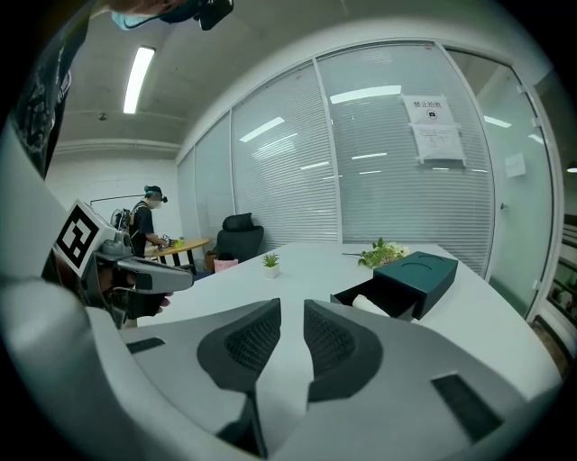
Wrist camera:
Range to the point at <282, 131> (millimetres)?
Roughly 1013 millimetres from the viewpoint.
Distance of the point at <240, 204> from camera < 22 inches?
no
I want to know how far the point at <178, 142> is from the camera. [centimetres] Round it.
That's 237 centimetres.
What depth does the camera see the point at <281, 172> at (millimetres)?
About 1083 millimetres from the camera.
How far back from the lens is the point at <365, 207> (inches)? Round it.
Estimated at 32 inches.
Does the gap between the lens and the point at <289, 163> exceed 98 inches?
no
